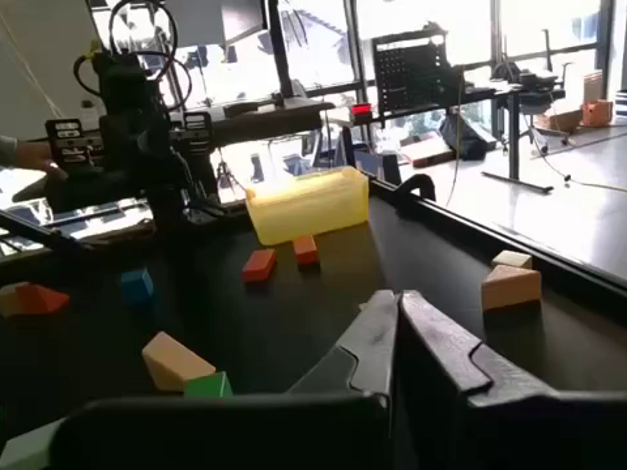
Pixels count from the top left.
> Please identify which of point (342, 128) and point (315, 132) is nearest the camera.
Point (315, 132).
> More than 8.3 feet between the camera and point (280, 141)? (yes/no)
No.
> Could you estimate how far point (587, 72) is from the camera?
13.6 feet.
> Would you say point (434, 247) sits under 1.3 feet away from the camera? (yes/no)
No.
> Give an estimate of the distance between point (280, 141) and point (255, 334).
2.8 feet.
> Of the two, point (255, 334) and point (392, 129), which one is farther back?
Point (392, 129).
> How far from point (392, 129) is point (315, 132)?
8.7 feet.
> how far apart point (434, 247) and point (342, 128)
7.7 feet.
